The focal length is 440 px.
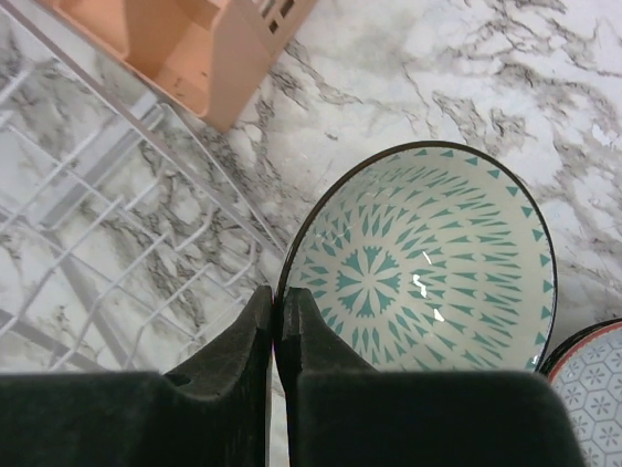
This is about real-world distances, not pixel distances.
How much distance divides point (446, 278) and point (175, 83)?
0.280 meters

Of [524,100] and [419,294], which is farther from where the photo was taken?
[524,100]

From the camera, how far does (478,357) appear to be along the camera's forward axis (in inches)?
6.89

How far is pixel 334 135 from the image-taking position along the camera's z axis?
32.8 centimetres

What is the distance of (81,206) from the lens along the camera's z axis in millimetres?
371

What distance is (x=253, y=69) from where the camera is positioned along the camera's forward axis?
0.321 metres

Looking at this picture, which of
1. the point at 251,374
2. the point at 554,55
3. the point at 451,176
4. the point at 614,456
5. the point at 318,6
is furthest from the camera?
the point at 318,6

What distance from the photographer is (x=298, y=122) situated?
1.097 ft

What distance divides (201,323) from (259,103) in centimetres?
17.9

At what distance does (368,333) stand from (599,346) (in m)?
0.159

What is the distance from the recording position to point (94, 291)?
0.365 meters

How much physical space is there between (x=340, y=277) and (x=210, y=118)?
197 millimetres

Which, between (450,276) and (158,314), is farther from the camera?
(158,314)

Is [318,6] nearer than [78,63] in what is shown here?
Yes

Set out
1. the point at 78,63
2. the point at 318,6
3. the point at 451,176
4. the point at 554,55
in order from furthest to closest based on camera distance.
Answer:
the point at 78,63, the point at 318,6, the point at 554,55, the point at 451,176

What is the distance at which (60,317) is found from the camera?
371 mm

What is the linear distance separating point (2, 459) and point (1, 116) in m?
0.466

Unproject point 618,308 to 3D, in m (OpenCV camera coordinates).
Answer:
(0.199, 0.048, 0.281)

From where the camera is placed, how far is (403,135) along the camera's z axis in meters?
0.317

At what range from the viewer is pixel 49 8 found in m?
0.367

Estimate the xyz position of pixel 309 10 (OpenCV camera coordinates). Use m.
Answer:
(-0.001, -0.171, 0.336)

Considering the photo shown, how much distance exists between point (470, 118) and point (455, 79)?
31mm

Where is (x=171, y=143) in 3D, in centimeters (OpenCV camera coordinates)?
(-11.5, -7.4, 35.7)
